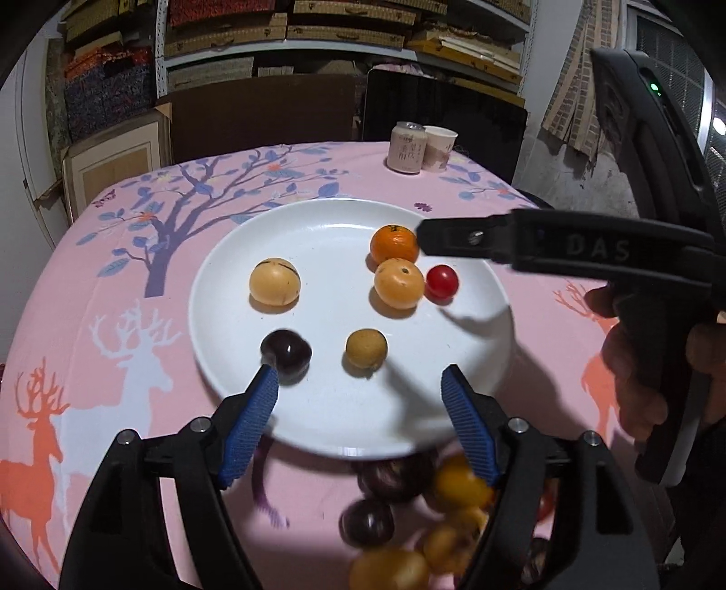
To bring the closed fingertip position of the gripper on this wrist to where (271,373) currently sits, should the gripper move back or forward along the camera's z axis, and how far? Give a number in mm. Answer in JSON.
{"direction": "back", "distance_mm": 18}

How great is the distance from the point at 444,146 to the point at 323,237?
0.342 metres

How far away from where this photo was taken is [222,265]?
217 mm

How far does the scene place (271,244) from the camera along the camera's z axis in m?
0.260

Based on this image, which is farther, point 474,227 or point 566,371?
point 566,371

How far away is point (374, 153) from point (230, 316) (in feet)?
1.537

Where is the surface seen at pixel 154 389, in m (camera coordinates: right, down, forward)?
(-0.152, 0.067, 0.159)

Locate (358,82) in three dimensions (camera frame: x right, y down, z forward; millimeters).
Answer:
(-3, -979, 987)

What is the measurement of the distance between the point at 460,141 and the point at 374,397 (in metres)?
1.468

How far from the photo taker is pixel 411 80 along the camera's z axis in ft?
3.099

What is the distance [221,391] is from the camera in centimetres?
13.5

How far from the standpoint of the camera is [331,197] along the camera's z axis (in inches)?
14.78

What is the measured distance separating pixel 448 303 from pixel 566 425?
16.0 cm

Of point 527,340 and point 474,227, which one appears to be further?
point 527,340

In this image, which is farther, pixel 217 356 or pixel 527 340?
pixel 527 340

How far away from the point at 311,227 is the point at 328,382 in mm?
170

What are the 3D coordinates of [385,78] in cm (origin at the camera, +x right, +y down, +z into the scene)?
(11.3, -94.8, 92.0)

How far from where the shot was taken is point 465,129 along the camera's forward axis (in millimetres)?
1179

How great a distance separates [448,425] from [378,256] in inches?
6.10

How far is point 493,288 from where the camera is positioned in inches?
9.07

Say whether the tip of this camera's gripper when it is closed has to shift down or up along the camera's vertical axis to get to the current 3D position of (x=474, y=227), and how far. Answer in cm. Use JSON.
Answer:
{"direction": "up", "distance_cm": 6.6}

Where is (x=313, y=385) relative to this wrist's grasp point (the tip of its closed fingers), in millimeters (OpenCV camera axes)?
(-30, 23, 47)

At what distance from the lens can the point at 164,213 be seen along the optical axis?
0.309m

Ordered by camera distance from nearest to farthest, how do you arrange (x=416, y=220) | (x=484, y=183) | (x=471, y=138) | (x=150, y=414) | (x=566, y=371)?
(x=150, y=414) → (x=566, y=371) → (x=416, y=220) → (x=484, y=183) → (x=471, y=138)

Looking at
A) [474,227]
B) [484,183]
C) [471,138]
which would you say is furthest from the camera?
[471,138]

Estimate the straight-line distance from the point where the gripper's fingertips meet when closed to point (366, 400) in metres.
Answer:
0.055

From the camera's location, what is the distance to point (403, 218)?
293 millimetres
